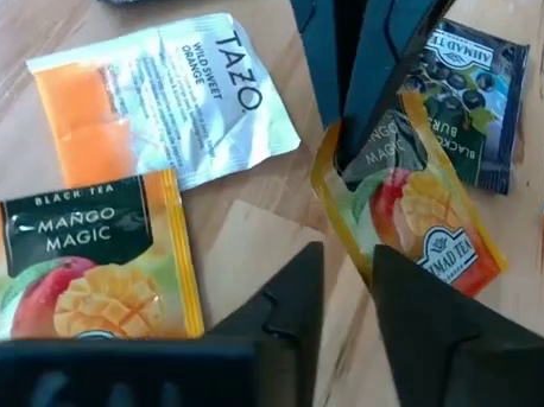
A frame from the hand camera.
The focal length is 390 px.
Counting items across the picture from one side, which side, left or right, should you count from for the white Tazo sachet at [160, 99] to be counted after the orange Mango Magic sachet at [396, 199]?
Answer: Right.
Pushing it toward the image centre, which direction does the orange Mango Magic sachet at [396, 199] go: left or right?
Answer: Left.
To crop the orange Mango Magic sachet at [396, 199] out of the photo while keeping the white Tazo sachet at [160, 99], which edge should you trim from: top or bottom?
Answer: Bottom.
With y measured upward from the image's bottom edge, which of the orange Mango Magic sachet at [396, 199] or the white Tazo sachet at [160, 99] comes first when sorting by y ascending?
Answer: The orange Mango Magic sachet.
Moving sideways at a steady speed, the white Tazo sachet at [160, 99] would exit the picture slowest by heading which way, right or left?
Answer: Right.
